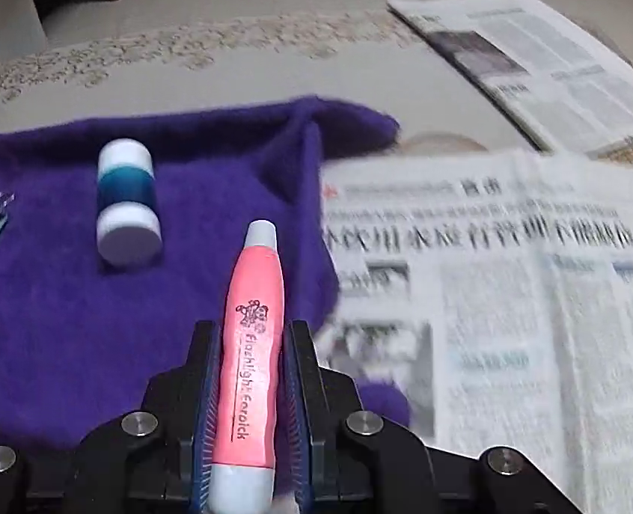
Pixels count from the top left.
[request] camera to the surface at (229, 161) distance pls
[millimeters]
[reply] The camera is 290 millimeters from the surface at (229, 161).
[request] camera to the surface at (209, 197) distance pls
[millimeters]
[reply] The camera is 274 millimeters from the surface at (209, 197).
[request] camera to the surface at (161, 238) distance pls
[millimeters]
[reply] The camera is 237 millimeters from the surface at (161, 238).
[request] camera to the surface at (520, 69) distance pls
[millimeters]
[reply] The camera is 346 millimeters from the surface at (520, 69).
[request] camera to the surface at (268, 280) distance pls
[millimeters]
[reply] The camera is 125 millimeters from the surface at (268, 280).
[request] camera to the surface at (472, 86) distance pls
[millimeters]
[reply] The camera is 339 millimeters from the surface at (472, 86).
